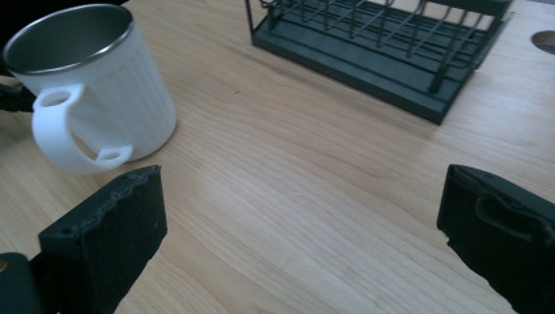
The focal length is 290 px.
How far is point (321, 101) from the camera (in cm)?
27.9
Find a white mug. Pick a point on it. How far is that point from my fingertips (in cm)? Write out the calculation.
Where the fingertips would meet: at (299, 173), depth ~ 11.2 cm
White mug: at (92, 84), depth ~ 18.2 cm
Forward = object depth - fingertip depth = 18.2 - 11.2 = 7.0 cm
Right of the fingertips ~ -12.8 cm
Down from the fingertips ~ -5.3 cm
Straight-line distance = sqrt(forward**2 + right**2 + down**2) = sqrt(7.0**2 + (-12.8)**2 + (-5.3)**2) = 15.5 cm
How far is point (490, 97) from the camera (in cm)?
26.4
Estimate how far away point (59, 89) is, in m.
0.176
